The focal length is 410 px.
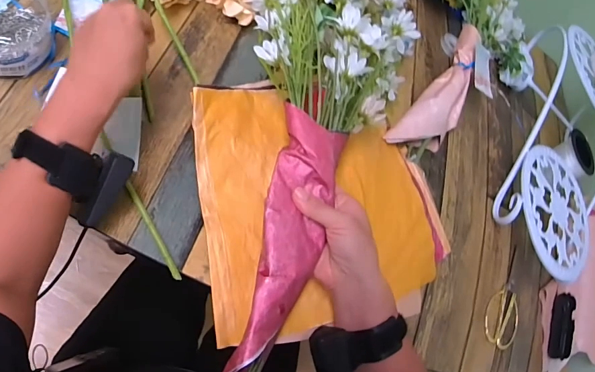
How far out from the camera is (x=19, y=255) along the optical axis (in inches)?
9.55

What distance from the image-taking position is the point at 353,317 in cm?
37.5

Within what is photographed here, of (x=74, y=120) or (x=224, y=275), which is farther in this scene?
(x=224, y=275)

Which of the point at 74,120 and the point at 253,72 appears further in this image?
the point at 253,72

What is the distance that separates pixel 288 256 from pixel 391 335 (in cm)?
12.6

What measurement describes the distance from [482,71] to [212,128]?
0.447 m

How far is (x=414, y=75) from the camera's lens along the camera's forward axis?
622mm

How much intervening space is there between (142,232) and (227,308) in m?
0.110

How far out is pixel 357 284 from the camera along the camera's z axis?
1.210ft

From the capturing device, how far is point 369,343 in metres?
0.364

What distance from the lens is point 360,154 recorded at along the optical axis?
509 millimetres

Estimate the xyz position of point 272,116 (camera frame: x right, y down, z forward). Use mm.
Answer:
(-29, -80, 475)

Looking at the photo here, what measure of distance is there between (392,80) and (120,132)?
14.61 inches

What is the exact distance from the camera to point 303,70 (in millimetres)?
423

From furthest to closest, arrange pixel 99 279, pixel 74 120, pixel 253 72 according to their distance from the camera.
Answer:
1. pixel 99 279
2. pixel 253 72
3. pixel 74 120

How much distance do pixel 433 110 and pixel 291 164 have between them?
27.1cm

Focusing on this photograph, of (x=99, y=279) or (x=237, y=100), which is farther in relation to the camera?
(x=99, y=279)

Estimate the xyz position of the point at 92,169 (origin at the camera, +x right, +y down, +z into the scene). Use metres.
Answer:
(-0.162, -0.011, 0.301)

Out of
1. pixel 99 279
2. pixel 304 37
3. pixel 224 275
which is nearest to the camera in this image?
pixel 224 275

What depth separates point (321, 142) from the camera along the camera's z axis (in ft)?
1.302

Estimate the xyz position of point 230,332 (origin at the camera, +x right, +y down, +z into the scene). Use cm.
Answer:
(-5.8, 14.2, 38.0)

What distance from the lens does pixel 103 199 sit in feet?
1.055

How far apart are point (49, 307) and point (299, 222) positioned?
0.848 meters
